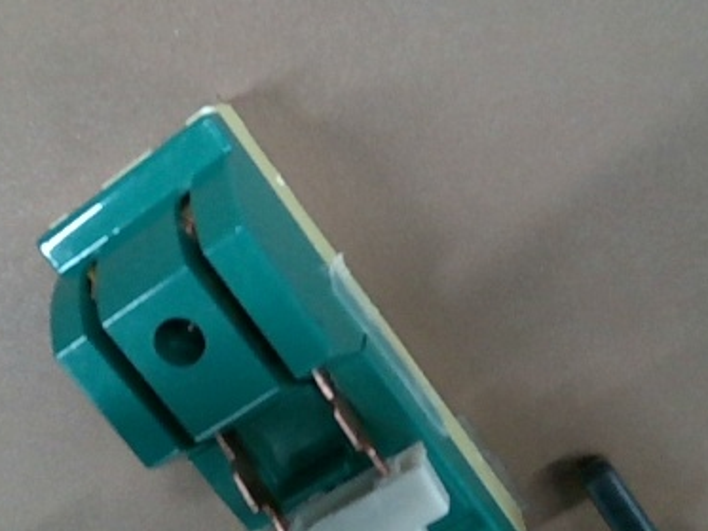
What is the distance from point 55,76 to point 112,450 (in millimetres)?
89

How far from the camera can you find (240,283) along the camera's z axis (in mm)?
117

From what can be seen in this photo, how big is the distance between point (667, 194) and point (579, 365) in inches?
1.64

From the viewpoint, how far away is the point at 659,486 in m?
0.176

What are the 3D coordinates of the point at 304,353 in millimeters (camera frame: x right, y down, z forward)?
(-8, 15, 121)

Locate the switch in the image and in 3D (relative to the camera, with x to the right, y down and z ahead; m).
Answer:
[211,325], at (-0.023, 0.010, 0.118)

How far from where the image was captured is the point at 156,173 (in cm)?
13.6

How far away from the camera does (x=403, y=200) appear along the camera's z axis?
0.523 ft

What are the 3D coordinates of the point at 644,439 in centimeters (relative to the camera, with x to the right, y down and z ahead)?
(6.7, 4.1, 17.3)

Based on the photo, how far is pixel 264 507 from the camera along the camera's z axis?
0.135 metres

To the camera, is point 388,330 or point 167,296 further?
point 388,330

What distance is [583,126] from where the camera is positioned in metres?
0.155

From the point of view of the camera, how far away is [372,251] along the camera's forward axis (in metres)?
0.162

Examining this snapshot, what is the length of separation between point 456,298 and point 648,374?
4.7 centimetres

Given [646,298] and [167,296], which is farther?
[646,298]

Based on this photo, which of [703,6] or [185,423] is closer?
[185,423]

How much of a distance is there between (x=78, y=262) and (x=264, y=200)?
0.126ft

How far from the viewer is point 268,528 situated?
0.139m
